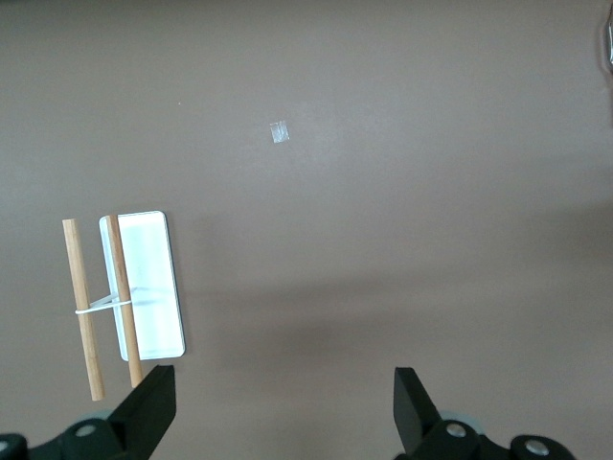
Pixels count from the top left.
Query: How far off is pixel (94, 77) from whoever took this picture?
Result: Roughly 57.4 cm.
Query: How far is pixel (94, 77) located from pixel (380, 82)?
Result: They're about 44.3 cm apart.
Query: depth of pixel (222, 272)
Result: Roughly 59.3 cm from the viewpoint.
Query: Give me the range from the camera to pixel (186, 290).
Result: Pixel (186, 290) sits about 59.9 cm away.
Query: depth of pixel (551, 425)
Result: Maybe 59.5 cm.
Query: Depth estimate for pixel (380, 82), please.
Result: I'd estimate 55.7 cm.
